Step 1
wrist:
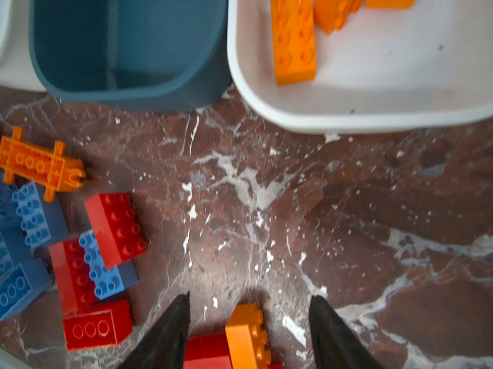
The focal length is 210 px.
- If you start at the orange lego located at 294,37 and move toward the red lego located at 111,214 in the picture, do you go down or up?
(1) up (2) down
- 2
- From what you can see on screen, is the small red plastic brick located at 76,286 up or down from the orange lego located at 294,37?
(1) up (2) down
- 2
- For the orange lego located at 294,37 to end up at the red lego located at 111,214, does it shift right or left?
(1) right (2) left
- 2
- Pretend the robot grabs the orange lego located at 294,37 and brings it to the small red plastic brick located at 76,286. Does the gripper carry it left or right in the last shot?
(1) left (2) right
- 1
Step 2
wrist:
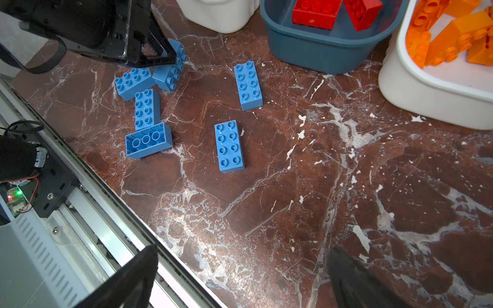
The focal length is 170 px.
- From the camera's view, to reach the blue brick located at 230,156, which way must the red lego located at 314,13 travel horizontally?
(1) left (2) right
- 1
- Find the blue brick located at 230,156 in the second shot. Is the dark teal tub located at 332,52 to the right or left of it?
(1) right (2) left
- 1
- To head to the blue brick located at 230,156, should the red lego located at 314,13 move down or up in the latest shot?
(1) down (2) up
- 1
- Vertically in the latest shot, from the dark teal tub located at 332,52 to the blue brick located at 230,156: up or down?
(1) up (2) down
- 2
